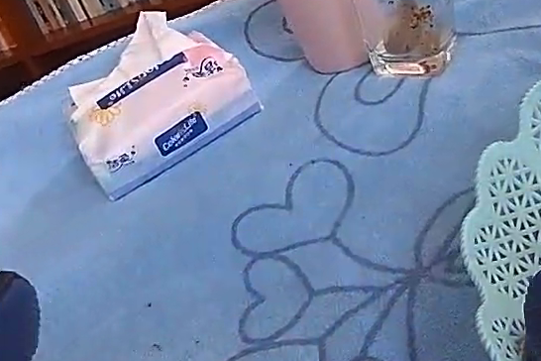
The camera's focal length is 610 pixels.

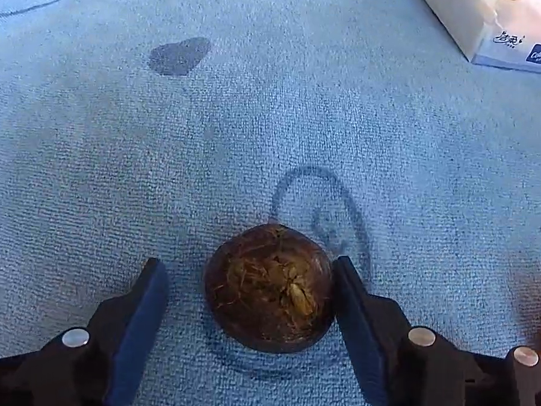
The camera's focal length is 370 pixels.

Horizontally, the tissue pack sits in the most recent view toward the right.
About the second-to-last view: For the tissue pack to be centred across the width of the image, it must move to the right.
